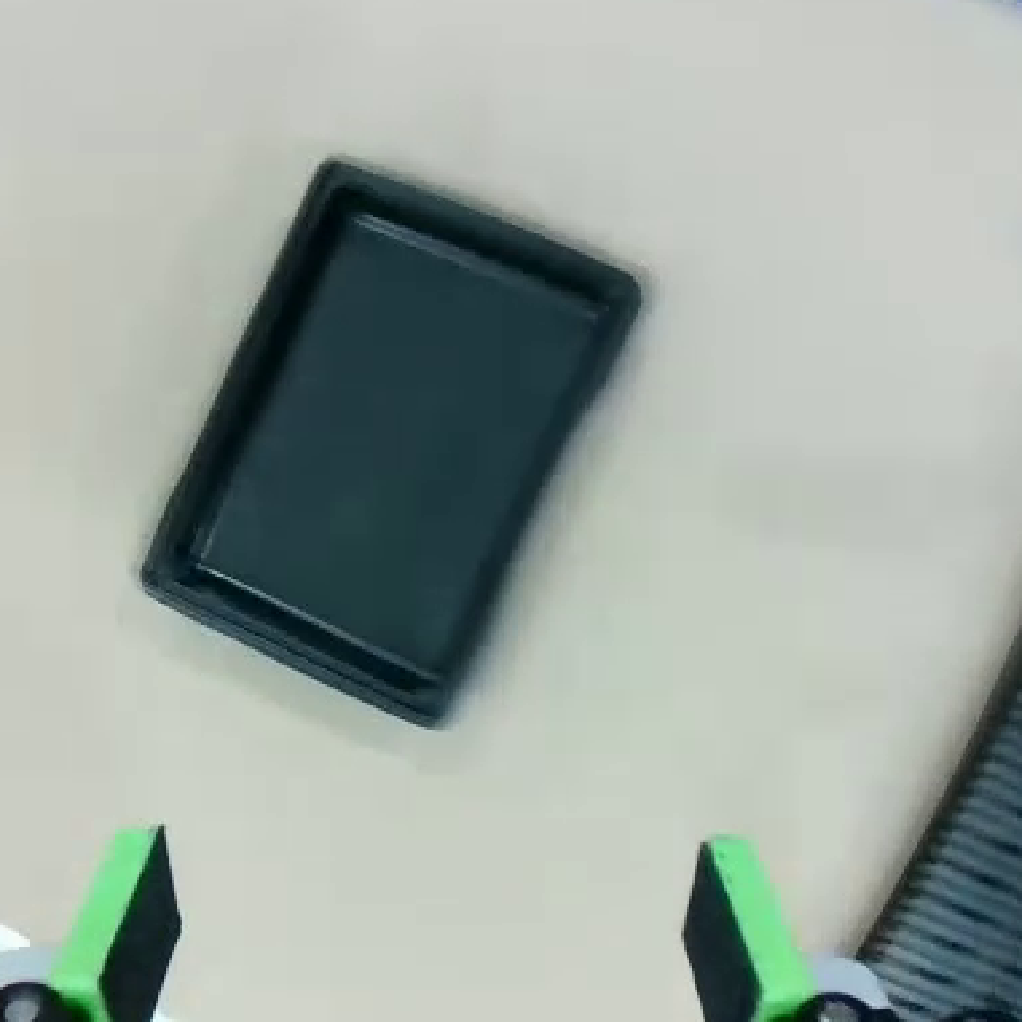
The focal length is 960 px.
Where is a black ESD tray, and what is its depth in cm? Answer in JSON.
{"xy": [430, 344], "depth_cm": 38.0}
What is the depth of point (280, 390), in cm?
38.9
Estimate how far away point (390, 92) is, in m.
0.375
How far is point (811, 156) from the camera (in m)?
0.351
